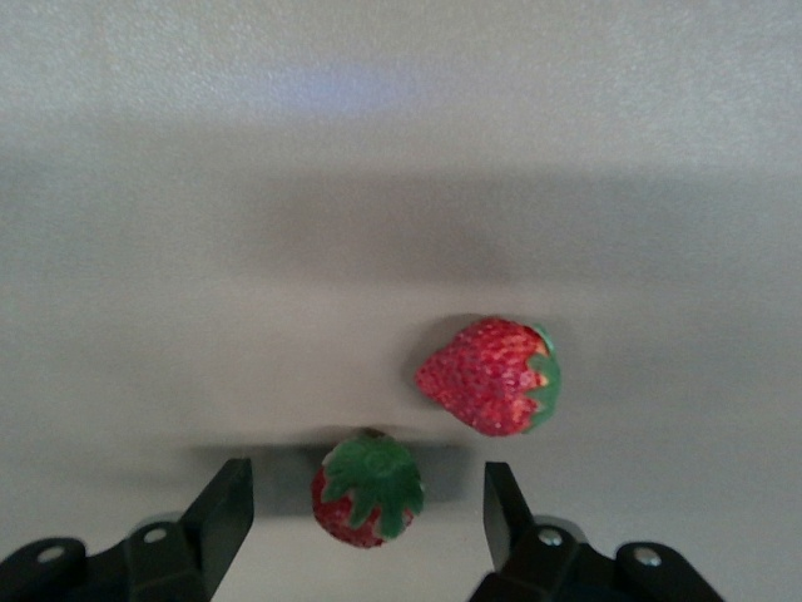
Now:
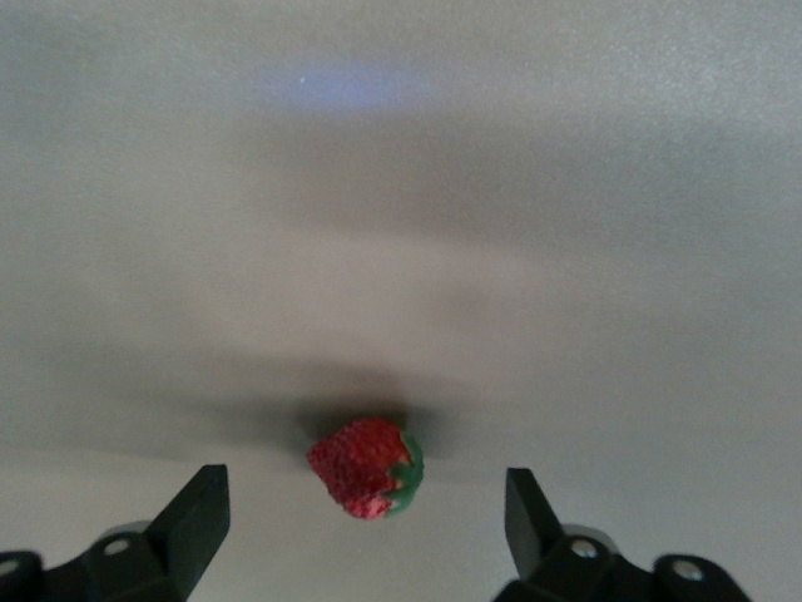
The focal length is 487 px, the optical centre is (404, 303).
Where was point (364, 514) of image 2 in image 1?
[502, 427]
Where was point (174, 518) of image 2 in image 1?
on the gripper
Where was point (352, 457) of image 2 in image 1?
[479, 356]
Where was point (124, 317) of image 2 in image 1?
[189, 222]
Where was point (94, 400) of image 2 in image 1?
[157, 338]
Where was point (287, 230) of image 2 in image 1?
[375, 86]
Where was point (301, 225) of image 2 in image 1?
[391, 78]
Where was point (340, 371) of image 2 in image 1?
[444, 267]
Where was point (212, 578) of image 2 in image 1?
[303, 568]
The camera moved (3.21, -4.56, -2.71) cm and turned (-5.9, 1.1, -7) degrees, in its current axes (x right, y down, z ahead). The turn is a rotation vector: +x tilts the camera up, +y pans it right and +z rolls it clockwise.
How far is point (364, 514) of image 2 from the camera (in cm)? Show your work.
Same point in image 1: (502, 427)
Lens distortion: small
Without the rotation = (502, 427) rotated by (5.9, -1.1, 7) degrees = (478, 385)
Disparity in y = 385 − 514 = -129 px
Pixels from centre = 385 − 303 = 82 px
Depth = (focal length × move down − pixels from centre × move ahead) ÷ disparity = (487 × (-4.56) − 82 × (-2.71)) ÷ (-129) = (-2220.72 − (-222.22)) ÷ (-129) = -1998.5 ÷ (-129) = 15.5 cm
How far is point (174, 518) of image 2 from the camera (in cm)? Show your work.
Same point in image 1: it moves with the camera, so can't triangulate
Depth by eye ≈ 11.9 cm
